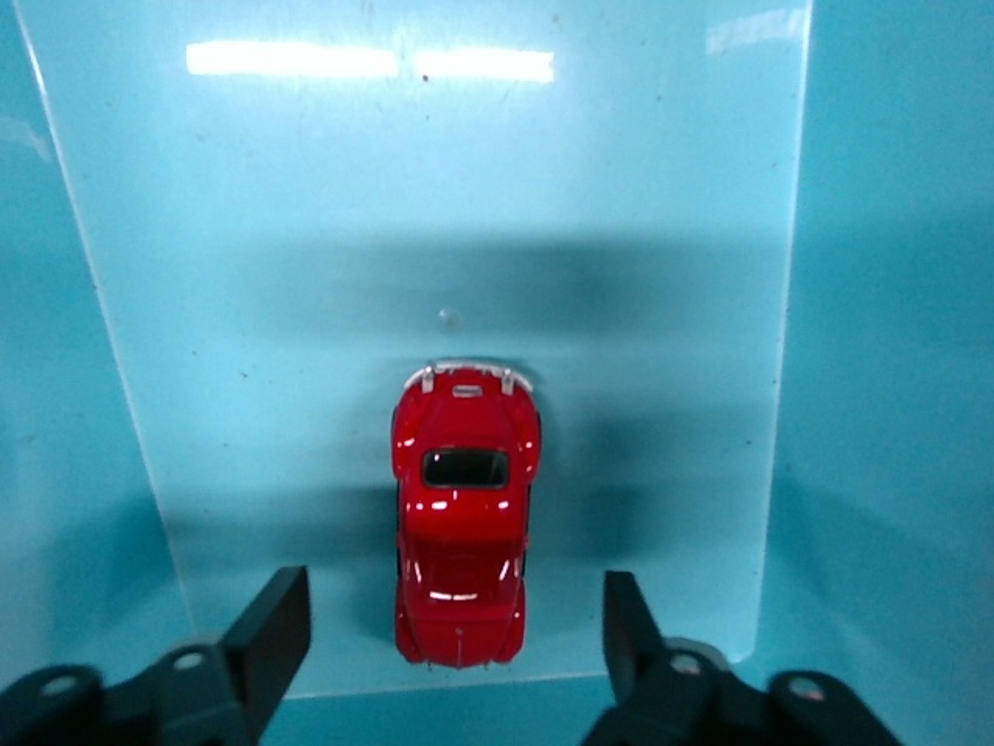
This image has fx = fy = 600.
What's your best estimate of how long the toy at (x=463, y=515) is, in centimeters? 9.7 cm
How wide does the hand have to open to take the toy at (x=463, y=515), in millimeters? 38 mm
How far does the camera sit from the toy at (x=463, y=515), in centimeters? 16.9 cm
